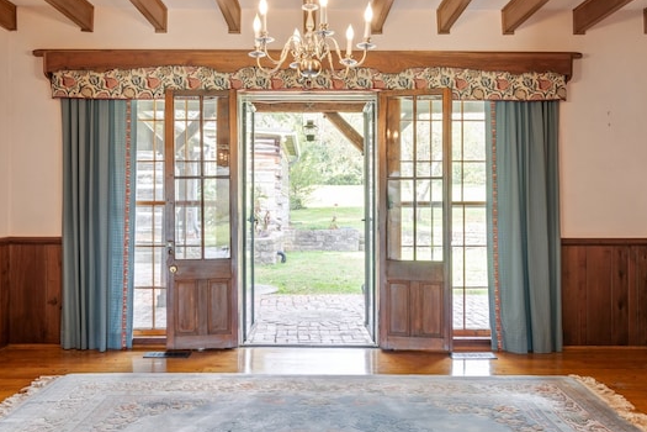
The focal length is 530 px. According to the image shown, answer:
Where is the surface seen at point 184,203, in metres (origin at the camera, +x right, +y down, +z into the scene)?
(-1.22, -0.11, 4.59)

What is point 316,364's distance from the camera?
167 inches

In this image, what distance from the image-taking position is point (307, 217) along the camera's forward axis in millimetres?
12214

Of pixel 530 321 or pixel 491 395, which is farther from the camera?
pixel 530 321

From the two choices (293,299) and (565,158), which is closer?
(565,158)

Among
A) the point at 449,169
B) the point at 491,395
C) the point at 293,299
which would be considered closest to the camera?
the point at 491,395

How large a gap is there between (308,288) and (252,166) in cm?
319

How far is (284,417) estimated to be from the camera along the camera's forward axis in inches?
128

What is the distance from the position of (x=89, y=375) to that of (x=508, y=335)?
3421 mm

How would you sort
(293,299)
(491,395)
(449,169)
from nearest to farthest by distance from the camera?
(491,395)
(449,169)
(293,299)

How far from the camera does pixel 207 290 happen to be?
181 inches

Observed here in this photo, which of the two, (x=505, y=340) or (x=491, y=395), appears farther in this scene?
(x=505, y=340)

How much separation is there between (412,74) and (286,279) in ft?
15.4

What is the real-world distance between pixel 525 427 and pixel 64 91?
14.1 ft

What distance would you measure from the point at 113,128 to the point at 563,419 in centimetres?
402

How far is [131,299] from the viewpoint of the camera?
4635mm

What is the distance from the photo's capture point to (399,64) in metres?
4.63

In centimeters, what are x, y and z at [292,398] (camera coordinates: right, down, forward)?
(-21, 120, 355)

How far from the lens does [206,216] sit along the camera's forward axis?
462 cm

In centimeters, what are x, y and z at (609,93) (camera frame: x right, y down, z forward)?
(252, -108, 470)

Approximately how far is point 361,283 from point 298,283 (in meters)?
1.00

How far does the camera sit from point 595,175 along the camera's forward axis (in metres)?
4.73

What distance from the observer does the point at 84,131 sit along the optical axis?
4.49 m
